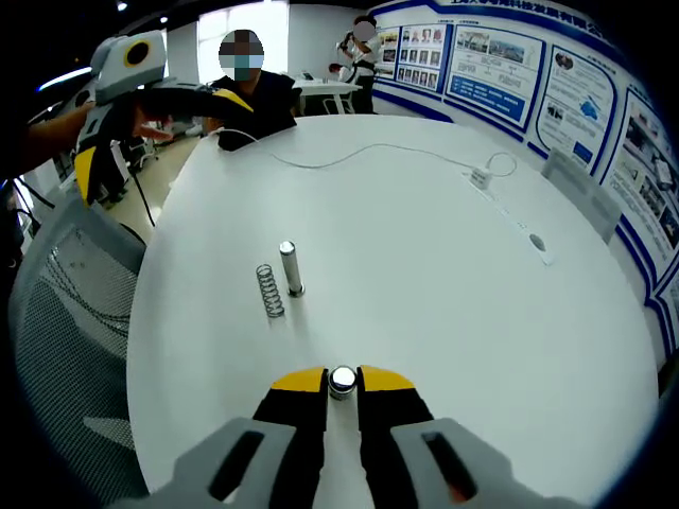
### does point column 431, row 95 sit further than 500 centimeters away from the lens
No.

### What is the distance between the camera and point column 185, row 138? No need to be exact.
About 304 centimeters.

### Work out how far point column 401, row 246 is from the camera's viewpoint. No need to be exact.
About 25 centimeters.

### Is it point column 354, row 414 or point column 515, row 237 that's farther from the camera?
Point column 515, row 237.

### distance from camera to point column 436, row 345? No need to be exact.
About 17 centimeters.

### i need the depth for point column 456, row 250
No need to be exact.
About 25 centimeters.

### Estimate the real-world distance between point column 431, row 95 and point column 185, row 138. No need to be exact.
About 433 centimeters.

